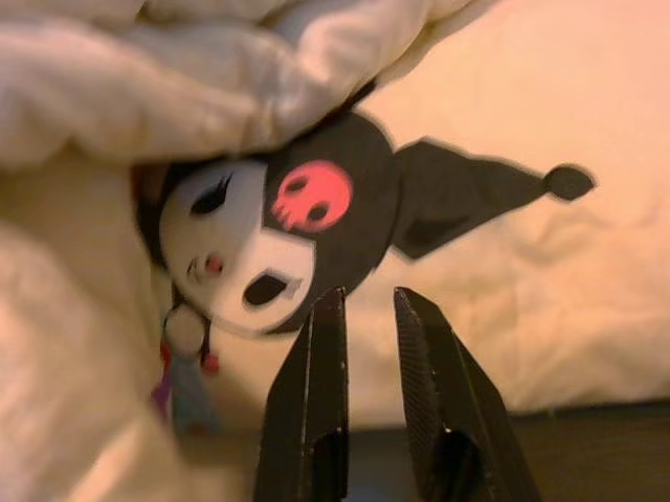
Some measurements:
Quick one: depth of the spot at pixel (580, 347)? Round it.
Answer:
About 17 centimetres.
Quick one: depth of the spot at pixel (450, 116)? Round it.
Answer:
About 23 centimetres.
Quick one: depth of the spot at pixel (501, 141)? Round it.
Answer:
About 21 centimetres.
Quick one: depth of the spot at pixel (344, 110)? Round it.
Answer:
About 25 centimetres.
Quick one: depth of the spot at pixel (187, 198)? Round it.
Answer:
About 25 centimetres.
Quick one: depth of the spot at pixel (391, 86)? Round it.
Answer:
About 25 centimetres.
